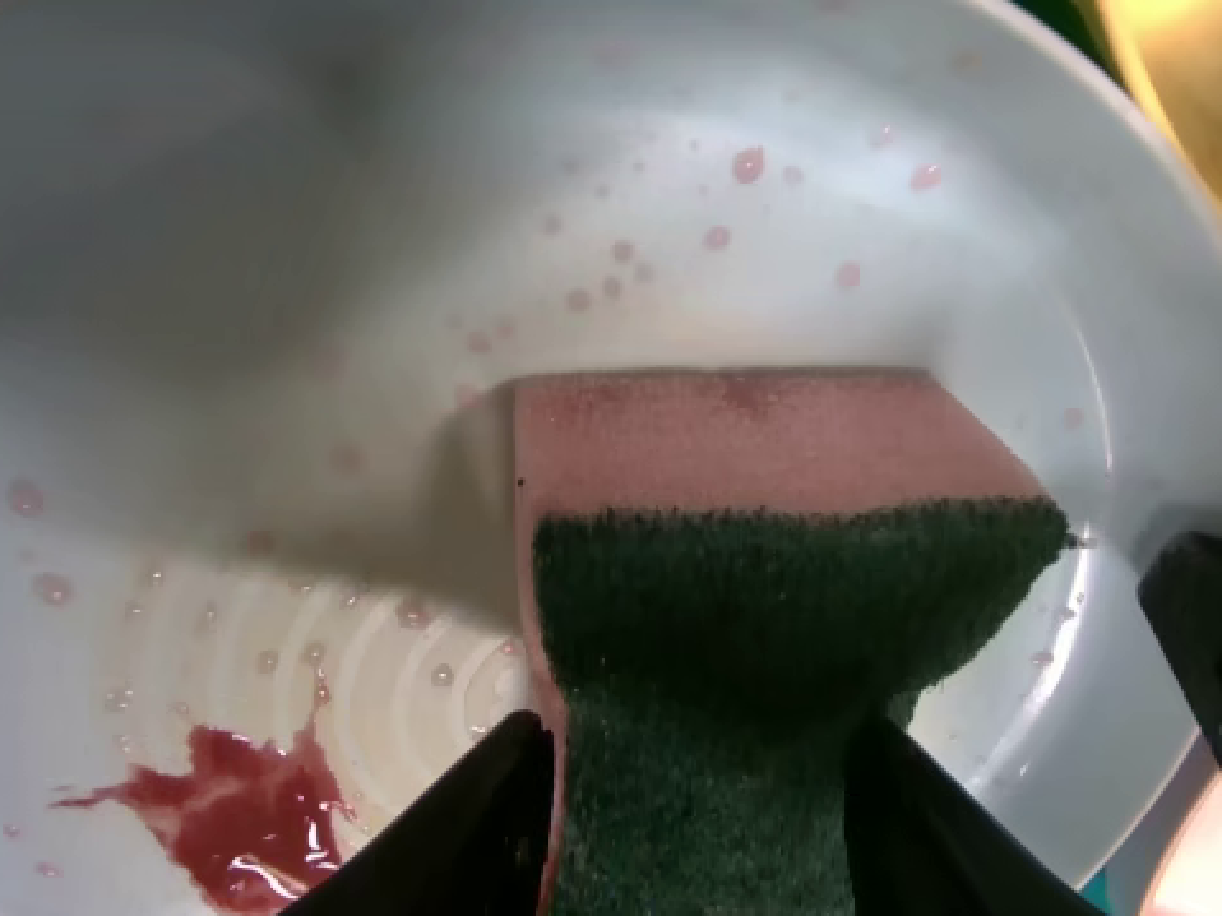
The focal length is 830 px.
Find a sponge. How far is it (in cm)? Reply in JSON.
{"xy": [789, 534], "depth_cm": 7.5}
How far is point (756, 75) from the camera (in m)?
0.080
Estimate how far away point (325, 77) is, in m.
0.073
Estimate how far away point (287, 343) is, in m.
0.084
